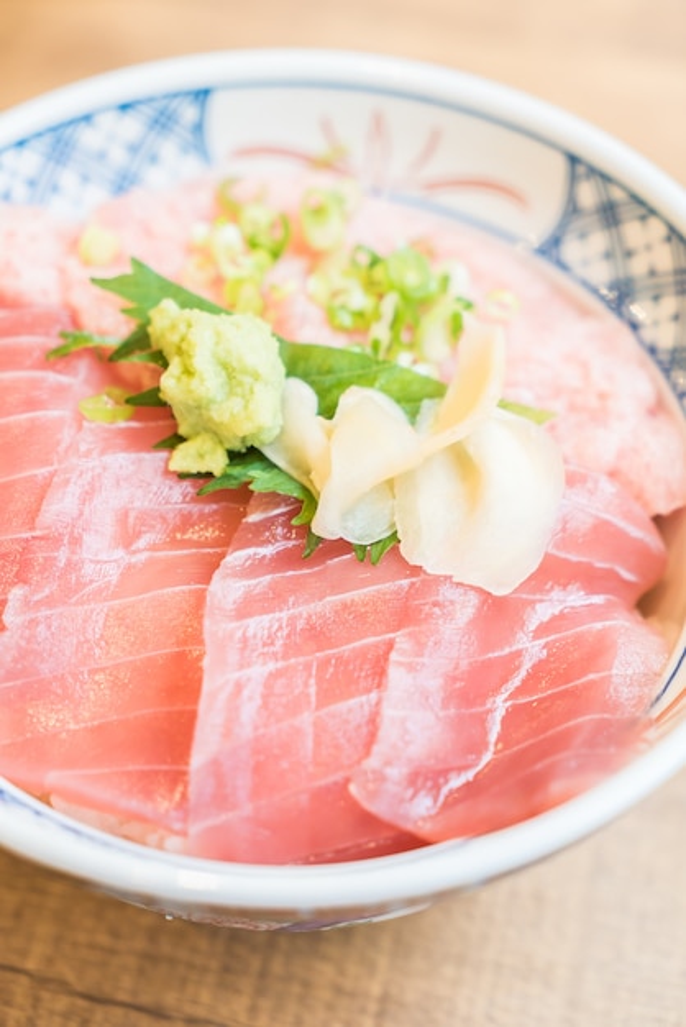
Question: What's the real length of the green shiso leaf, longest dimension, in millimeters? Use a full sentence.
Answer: The overall length of the green shiso leaf works out to 78mm.

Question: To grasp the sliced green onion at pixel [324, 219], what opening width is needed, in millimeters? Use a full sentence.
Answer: A gripper closing on the sliced green onion at pixel [324, 219] needs an opening of about 9mm.

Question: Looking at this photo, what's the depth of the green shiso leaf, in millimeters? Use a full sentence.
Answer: The distance between the camera and the green shiso leaf comes out to 250mm.

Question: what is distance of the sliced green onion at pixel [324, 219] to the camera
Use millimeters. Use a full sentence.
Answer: Measured from the camera, the sliced green onion at pixel [324, 219] is 280mm away.

